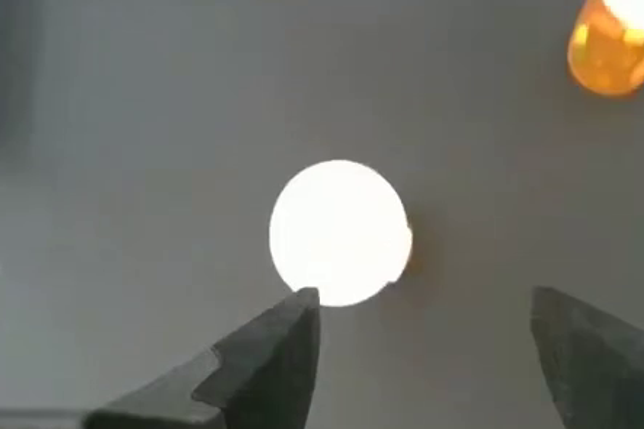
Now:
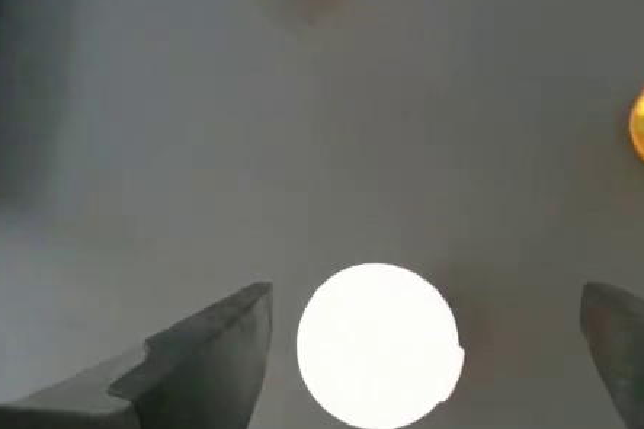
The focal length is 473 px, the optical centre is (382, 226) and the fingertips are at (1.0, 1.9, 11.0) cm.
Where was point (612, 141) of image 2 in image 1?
[554, 69]
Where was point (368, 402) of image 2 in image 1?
[329, 276]
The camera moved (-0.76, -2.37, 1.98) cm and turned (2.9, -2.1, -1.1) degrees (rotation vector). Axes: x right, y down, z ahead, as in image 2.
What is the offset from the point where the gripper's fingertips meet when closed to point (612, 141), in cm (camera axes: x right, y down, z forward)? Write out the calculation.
In image 1: (554, 69)
Lens distortion: small
Corrected for the turn = (554, 69) rotated by (-2.9, 2.1, 1.1) degrees = (574, 97)
Disparity in y = 97 - 141 = -44 px
Pixels from centre = 97 - 226 = -129 px
Depth = (focal length × move down - pixels from centre × move ahead) / disparity = (473 × (-2.37) - (-129) × 1.98) / (-44) = (-1121.01 - (-255.42)) / (-44) = -865.59 / (-44) = 19.7 cm
Right of the camera = (x - centre x) × depth / focal length = (612 - 382) × 19.7 / 473 = 9.6 cm
Down from the camera = (y - centre y) × depth / focal length = (141 - 226) × 19.7 / 473 = -3.5 cm
Offset = (right, down, depth) - fingertips = (9.6, -3.5, 19.7) - (1.0, 1.9, 11.0) = (8.6, -5.4, 8.7) cm
If I closed now, would that point be between the fingertips? no
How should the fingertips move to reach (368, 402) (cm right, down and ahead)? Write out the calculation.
In image 1: (329, 276)
Lens distortion: small
Corrected for the turn = (329, 276) rotated by (-2.9, 2.1, 1.1) degrees = (345, 299)
Disparity in y = 299 - 402 = -103 px
Pixels from centre = 299 - 226 = 73 px
Depth = (focal length × move down - pixels from centre × move ahead) / disparity = (473 × (-2.37) - 73 × 1.98) / (-103) = (-1121.01 - 144.54) / (-103) = -1265.55 / (-103) = 12.3 cm
Right of the camera = (x - centre x) × depth / focal length = (368 - 382) × 12.3 / 473 = -0.4 cm
Down from the camera = (y - centre y) × depth / focal length = (402 - 226) × 12.3 / 473 = 4.6 cm
Offset = (right, down, depth) - fingertips = (-0.4, 4.6, 12.3) - (1.0, 1.9, 11.0) = (-1.4, 2.7, 1.3) cm
If I closed now, would that point be between the fingertips? no
